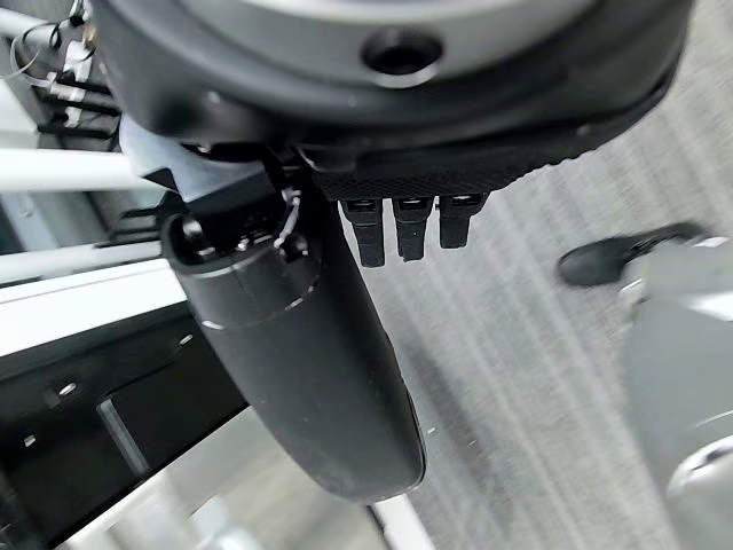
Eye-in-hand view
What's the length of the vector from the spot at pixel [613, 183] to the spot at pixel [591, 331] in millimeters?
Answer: My estimate is 243 mm.
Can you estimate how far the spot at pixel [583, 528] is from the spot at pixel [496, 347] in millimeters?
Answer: It's about 403 mm.
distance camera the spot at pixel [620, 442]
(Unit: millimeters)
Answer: 614 mm.
